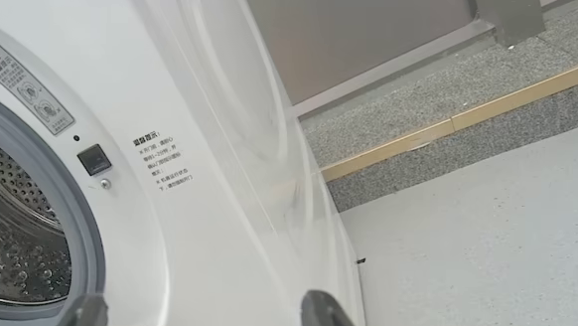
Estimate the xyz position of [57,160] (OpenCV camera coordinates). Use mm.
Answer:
(-200, -4, 401)

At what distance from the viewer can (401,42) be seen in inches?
52.98

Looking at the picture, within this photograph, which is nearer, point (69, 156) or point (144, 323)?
point (69, 156)

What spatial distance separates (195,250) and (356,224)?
2.275 feet

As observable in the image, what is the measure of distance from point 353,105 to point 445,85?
229mm

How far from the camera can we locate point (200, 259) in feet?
1.355

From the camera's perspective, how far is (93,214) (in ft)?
1.377

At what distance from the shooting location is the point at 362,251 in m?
0.974

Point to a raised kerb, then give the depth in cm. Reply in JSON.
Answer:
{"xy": [565, 68], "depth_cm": 103.5}

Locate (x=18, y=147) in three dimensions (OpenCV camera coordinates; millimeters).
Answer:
(-228, -15, 386)

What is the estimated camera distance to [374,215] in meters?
1.067

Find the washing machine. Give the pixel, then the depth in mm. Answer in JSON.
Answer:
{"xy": [208, 79], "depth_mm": 427}

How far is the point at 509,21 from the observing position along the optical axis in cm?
122.2

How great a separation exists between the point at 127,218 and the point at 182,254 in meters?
0.061

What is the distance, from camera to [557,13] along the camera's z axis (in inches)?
50.97

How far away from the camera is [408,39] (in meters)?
1.345

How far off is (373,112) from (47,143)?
0.936 metres

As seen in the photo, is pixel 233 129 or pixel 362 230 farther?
pixel 362 230
